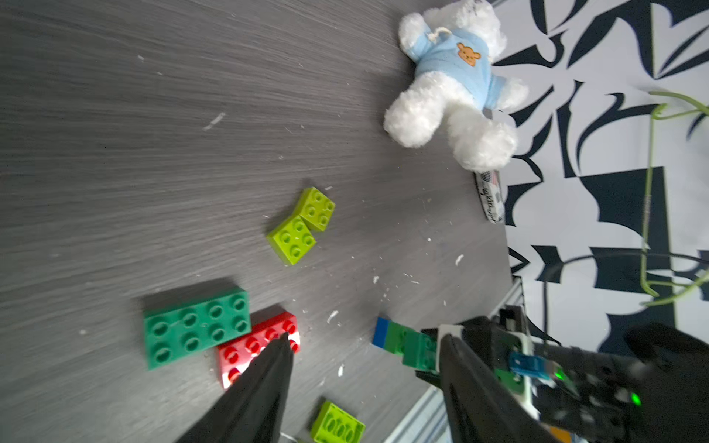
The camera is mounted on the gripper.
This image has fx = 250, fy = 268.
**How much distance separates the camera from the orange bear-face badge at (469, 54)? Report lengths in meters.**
~0.365 m

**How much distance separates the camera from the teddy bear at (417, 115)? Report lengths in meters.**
~0.300 m

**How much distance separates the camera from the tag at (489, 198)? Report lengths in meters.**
~0.551 m

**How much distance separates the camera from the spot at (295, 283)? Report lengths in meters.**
~0.250 m

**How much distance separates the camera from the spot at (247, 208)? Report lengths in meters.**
~0.222 m

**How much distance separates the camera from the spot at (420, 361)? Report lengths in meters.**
~0.247 m

